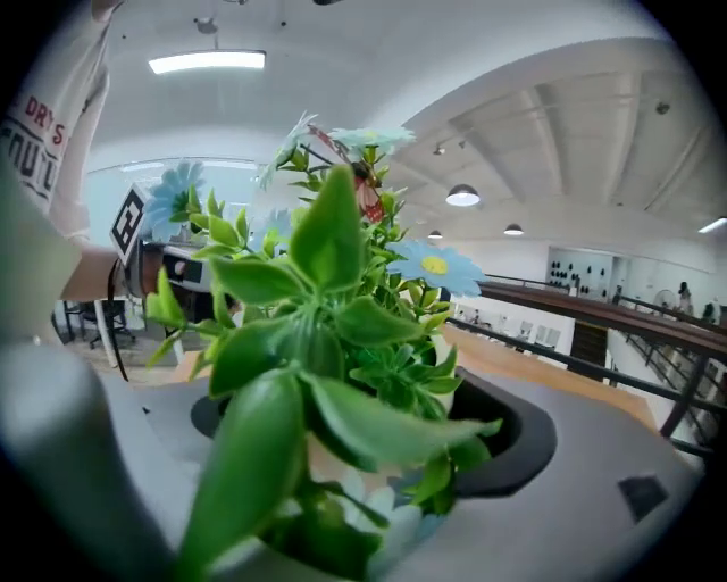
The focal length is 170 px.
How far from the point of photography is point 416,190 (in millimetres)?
4582

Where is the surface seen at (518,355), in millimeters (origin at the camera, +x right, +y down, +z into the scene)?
(537, 239, 465)

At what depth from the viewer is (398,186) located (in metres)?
4.52

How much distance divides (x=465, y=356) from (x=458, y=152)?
4.08 metres

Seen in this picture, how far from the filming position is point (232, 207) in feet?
5.89

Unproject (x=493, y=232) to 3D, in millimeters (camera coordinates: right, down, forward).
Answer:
(4161, -1789, 4722)

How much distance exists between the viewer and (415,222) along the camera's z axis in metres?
5.62

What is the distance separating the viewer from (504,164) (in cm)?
272.5

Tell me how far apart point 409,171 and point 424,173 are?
38.5 cm

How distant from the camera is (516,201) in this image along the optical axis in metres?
3.86

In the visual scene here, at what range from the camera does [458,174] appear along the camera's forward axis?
3517mm

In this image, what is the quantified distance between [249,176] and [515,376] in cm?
299.9

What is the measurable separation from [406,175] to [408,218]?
174.6 centimetres

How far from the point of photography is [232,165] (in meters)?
1.67

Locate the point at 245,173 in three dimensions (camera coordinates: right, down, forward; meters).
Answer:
(-1.599, -1.525, 1.780)

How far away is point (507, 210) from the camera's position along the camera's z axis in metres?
4.18

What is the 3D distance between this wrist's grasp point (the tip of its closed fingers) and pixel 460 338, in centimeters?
66.0

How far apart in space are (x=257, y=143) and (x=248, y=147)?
5.32 inches

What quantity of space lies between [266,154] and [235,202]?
31.83 inches
